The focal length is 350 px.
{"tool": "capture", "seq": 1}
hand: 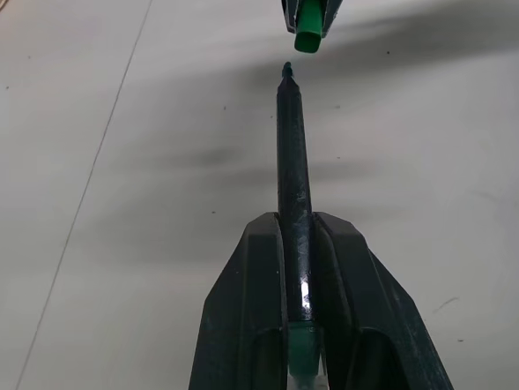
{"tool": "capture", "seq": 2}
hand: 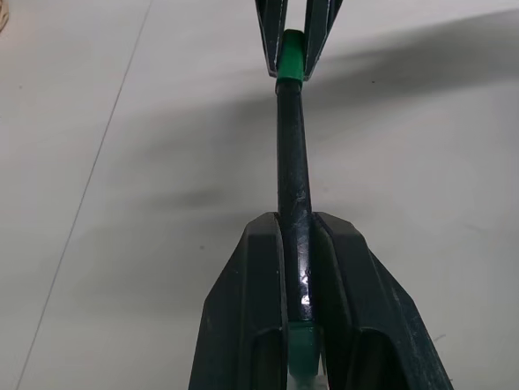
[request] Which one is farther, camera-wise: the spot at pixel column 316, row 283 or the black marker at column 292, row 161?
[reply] The black marker at column 292, row 161
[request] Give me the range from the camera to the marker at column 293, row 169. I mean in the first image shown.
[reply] About 100 mm
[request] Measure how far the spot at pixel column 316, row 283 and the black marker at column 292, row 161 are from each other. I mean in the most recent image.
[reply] About 38 mm
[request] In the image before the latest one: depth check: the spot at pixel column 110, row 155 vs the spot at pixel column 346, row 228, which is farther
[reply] The spot at pixel column 110, row 155
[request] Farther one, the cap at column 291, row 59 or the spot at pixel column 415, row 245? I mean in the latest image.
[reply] The spot at pixel column 415, row 245
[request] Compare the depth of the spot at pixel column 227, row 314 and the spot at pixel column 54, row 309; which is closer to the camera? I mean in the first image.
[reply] The spot at pixel column 227, row 314
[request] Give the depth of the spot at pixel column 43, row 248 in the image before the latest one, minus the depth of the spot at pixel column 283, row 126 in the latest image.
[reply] 138 mm
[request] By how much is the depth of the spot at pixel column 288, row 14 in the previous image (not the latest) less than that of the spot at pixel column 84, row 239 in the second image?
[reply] 116 mm
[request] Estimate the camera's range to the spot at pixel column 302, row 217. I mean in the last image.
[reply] About 92 mm
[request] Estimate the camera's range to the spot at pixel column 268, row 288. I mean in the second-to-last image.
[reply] About 64 mm
